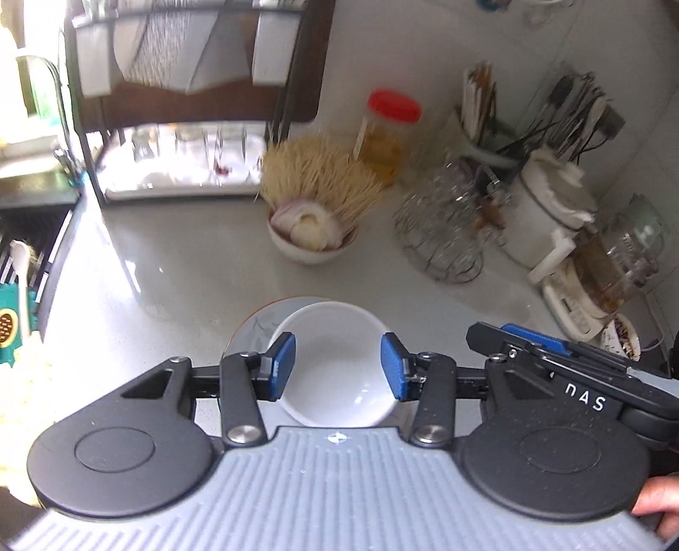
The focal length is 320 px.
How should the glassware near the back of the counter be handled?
Gently, since glass can break.

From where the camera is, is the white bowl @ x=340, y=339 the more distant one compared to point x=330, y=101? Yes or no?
No.

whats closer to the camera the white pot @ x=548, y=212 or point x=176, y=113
Point x=176, y=113.

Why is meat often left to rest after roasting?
Resting helps the meat keep its juices when it is cut.

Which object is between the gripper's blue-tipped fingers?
A white bowl.

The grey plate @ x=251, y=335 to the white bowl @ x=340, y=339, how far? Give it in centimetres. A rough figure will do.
9cm.

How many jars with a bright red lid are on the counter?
There is one jar with a bright red lid.

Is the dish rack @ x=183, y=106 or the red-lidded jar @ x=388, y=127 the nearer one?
The dish rack.

